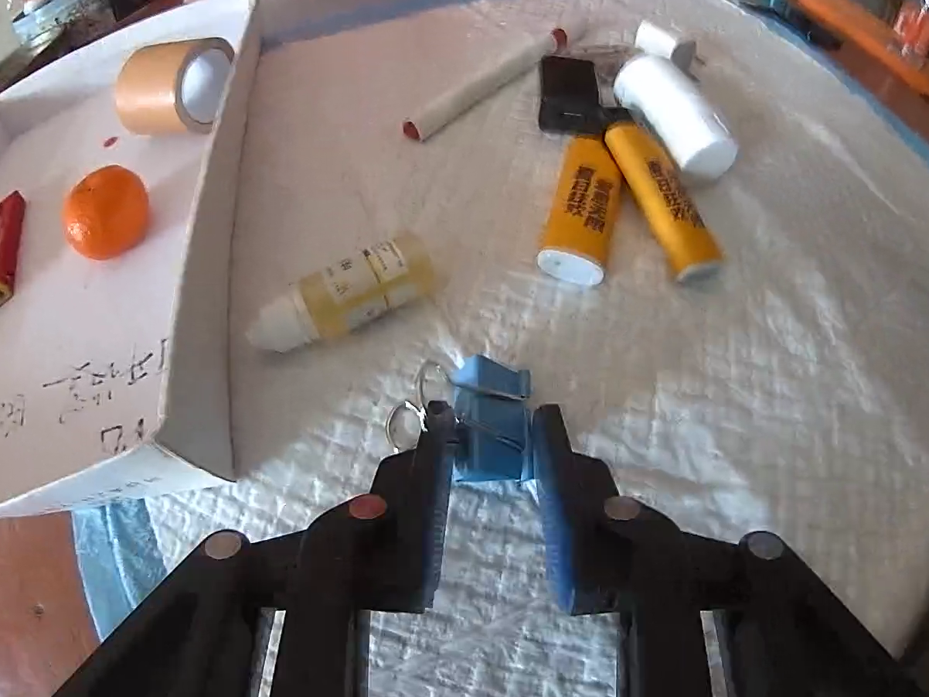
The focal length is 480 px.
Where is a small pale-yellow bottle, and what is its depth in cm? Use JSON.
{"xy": [350, 304], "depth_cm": 13.7}
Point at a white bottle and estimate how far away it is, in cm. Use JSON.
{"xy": [675, 114], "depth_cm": 17.7}
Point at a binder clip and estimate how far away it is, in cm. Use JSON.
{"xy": [493, 432], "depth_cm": 11.3}
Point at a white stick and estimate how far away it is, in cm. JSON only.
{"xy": [489, 87], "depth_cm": 22.2}
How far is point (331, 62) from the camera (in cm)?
24.0
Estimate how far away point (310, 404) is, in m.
0.13
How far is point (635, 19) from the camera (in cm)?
30.2
